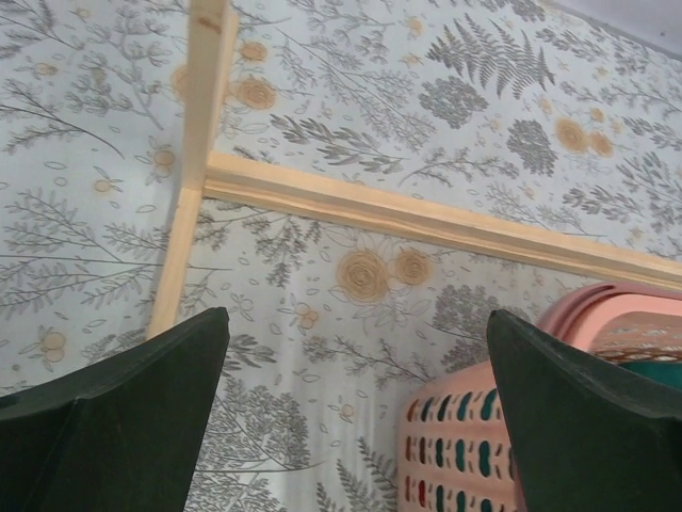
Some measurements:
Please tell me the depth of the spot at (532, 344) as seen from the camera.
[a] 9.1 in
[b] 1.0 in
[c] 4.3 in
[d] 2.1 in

[c] 4.3 in

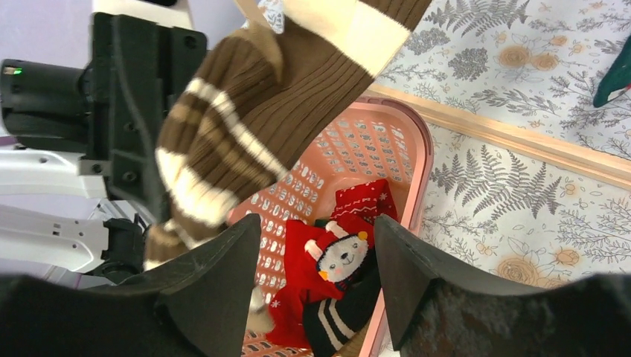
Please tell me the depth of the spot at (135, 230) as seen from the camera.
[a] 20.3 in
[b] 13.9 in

[a] 20.3 in

